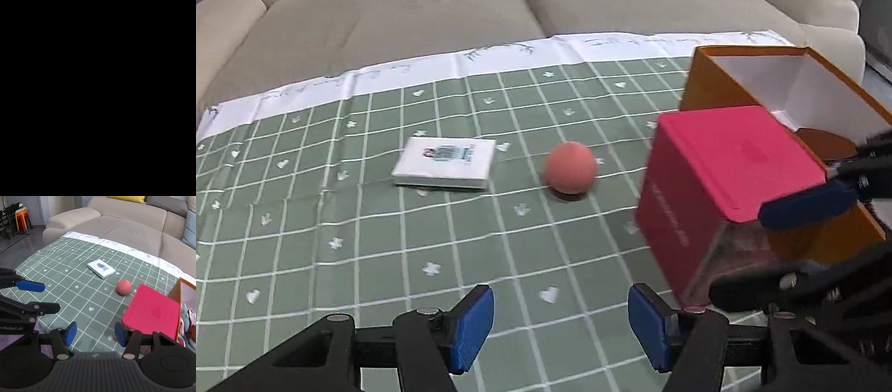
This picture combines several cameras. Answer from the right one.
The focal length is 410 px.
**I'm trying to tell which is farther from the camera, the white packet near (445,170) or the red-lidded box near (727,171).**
the white packet

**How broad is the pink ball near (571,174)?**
54 millimetres

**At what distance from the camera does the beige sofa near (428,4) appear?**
743 millimetres

